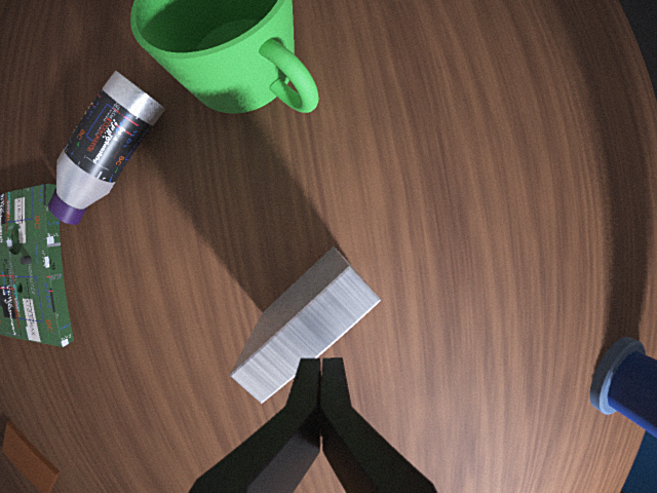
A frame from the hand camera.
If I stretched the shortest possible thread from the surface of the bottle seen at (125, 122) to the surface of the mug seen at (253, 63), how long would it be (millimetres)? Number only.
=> 20
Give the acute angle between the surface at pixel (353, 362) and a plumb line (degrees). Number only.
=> 90
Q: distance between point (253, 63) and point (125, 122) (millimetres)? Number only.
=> 94
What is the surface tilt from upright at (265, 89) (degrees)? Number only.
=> 2
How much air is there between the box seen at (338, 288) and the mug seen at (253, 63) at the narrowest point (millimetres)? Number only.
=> 80
